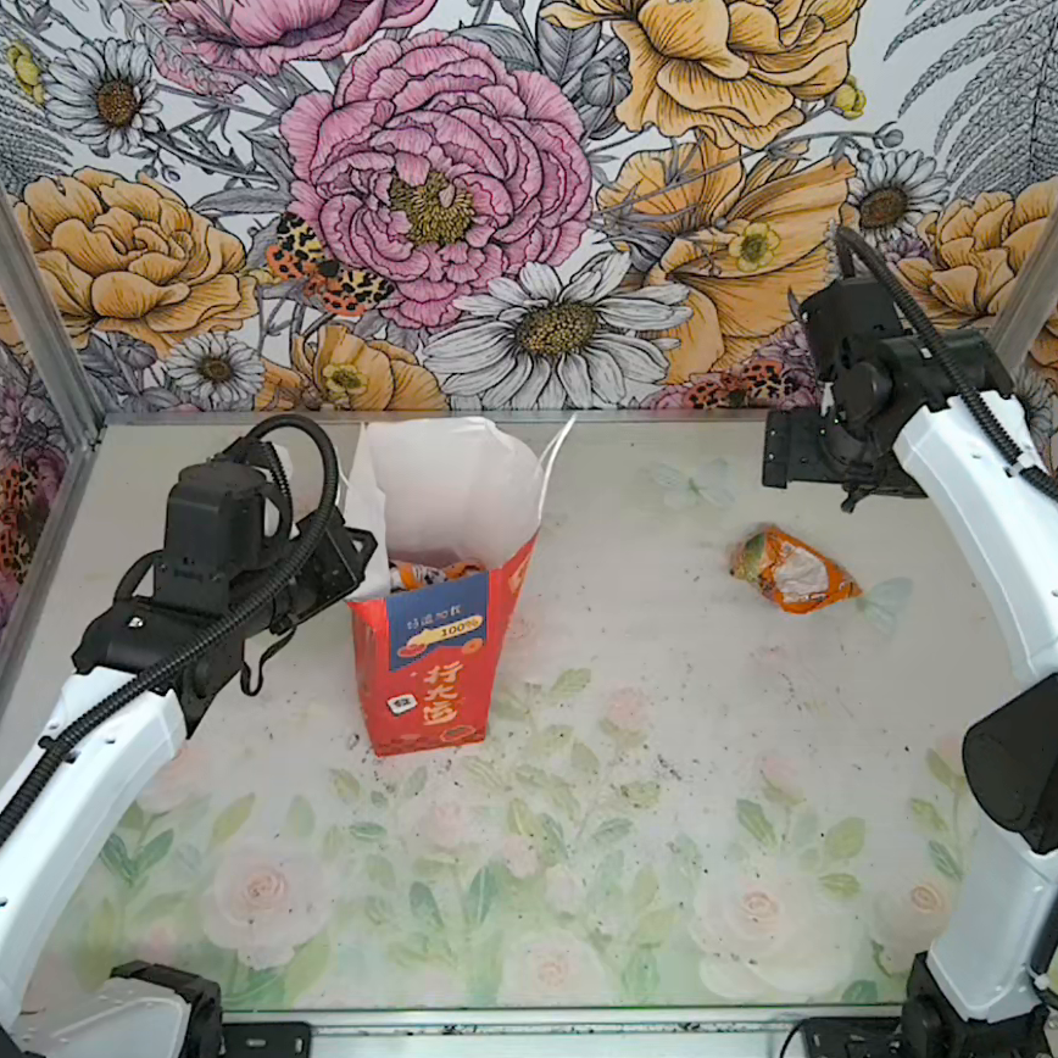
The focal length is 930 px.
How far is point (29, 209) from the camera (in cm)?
103.6
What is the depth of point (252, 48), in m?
0.908
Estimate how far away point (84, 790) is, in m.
0.480
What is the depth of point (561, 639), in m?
1.030
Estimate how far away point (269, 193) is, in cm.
102.5
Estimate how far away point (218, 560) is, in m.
0.594
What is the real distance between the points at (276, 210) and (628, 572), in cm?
57.9
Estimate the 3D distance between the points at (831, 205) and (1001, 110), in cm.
18.2
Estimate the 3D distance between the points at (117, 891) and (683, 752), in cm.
55.6
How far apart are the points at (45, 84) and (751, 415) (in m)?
0.935
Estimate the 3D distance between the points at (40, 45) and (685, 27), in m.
0.629
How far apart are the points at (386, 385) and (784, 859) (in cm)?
74.5
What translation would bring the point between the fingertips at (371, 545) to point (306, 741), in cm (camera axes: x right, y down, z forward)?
-8.5, 20.7, 14.7
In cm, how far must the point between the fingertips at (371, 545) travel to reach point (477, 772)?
27.7
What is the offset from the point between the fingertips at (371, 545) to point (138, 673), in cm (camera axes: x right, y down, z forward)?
-9.9, 6.1, -26.6
